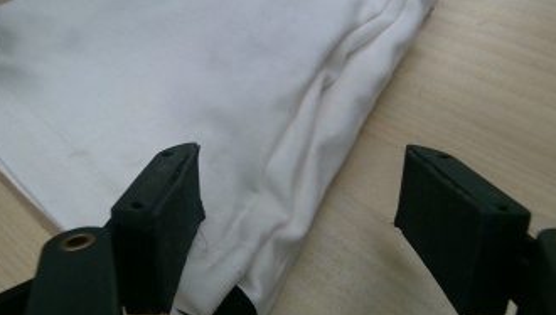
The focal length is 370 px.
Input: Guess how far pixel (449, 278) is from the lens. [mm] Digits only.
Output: 78
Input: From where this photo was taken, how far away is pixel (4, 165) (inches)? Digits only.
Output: 4.8
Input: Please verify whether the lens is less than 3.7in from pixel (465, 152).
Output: No.
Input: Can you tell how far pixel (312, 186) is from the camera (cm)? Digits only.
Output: 11.3
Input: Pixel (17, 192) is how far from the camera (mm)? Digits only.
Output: 134
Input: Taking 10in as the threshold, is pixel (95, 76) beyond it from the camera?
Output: No.
